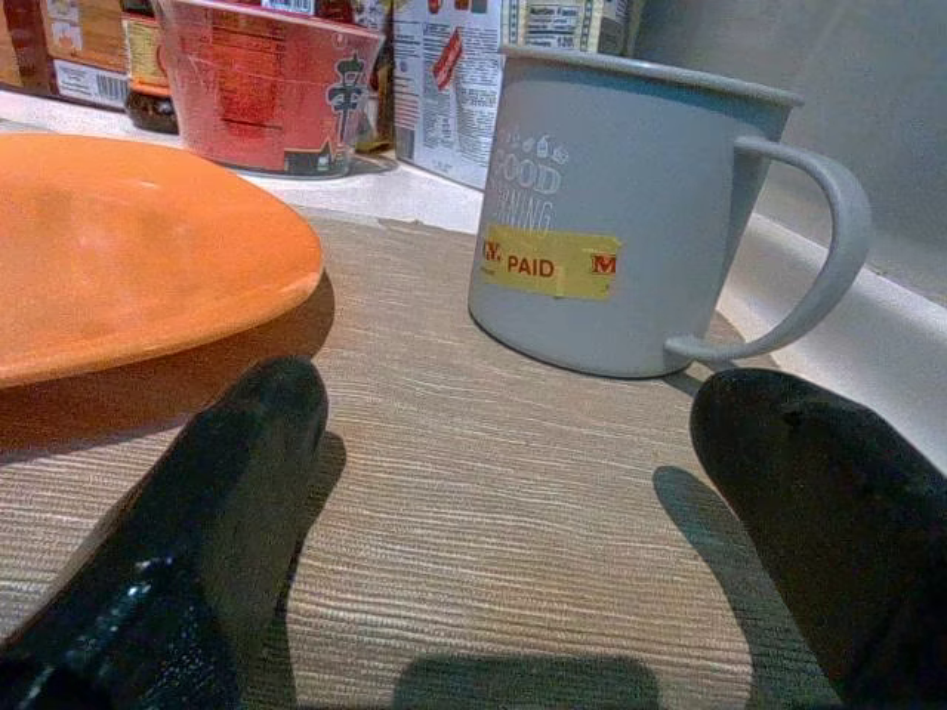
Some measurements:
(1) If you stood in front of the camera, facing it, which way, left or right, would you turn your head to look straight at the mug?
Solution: Left
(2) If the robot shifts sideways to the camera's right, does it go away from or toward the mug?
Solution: Toward
